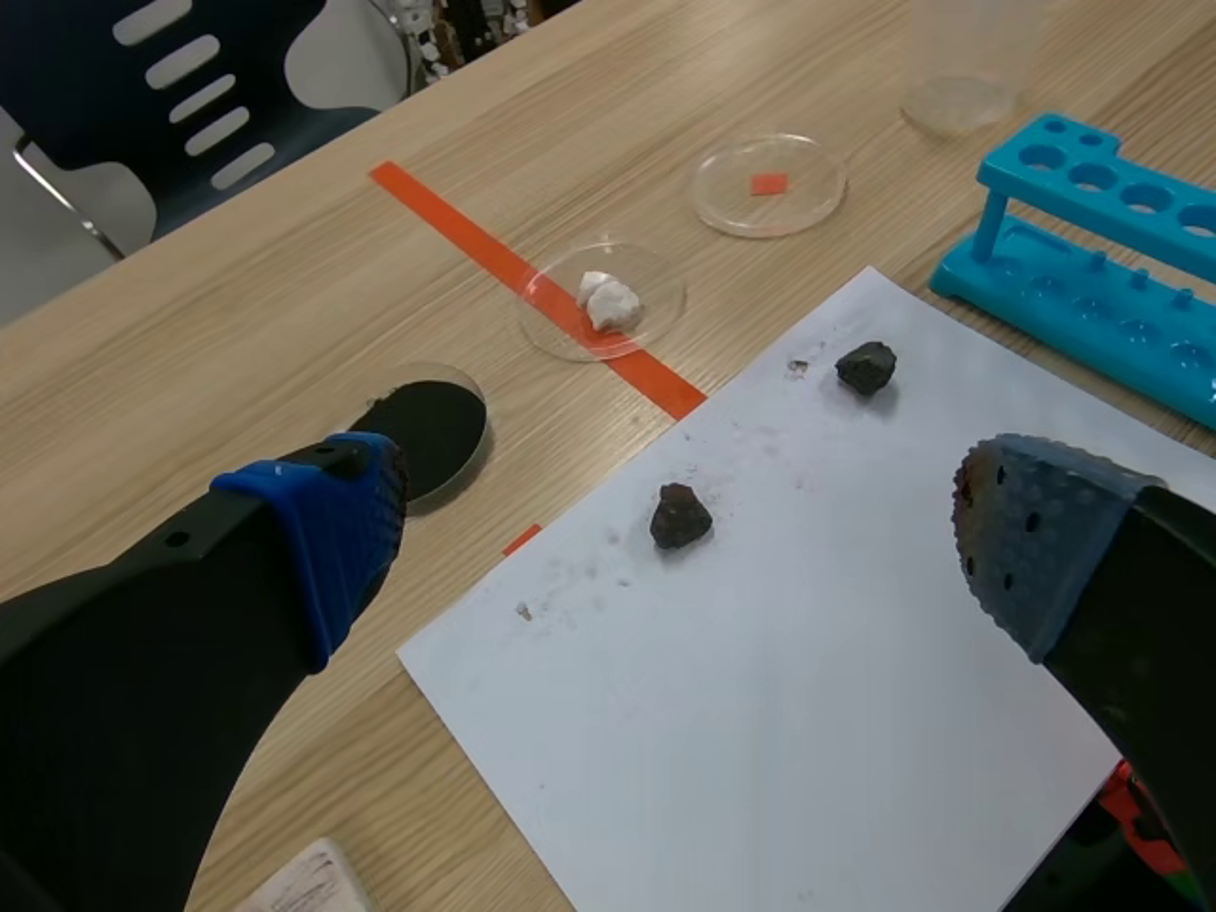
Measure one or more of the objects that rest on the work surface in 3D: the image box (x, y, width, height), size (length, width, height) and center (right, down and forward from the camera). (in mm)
white eraser: [587, 279, 55, 52], [25, 22, 15], [3, -77, 398] mm

